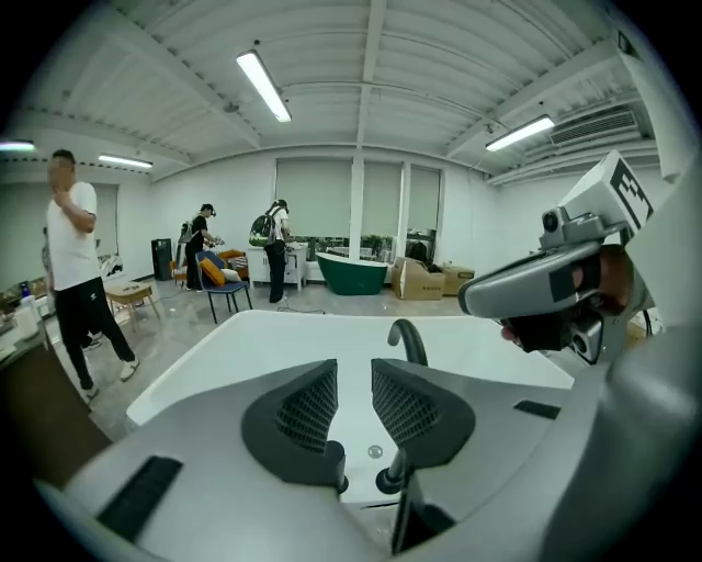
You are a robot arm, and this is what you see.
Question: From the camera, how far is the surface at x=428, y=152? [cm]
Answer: Approximately 251.4 cm.

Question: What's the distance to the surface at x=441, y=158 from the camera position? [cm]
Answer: Approximately 259.9 cm.

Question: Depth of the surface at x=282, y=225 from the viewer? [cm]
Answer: Approximately 210.0 cm.

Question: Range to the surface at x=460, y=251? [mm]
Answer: Approximately 3180 mm.

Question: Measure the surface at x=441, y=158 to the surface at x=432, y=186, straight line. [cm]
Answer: Approximately 58.9 cm.

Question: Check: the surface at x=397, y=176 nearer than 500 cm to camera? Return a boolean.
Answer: True

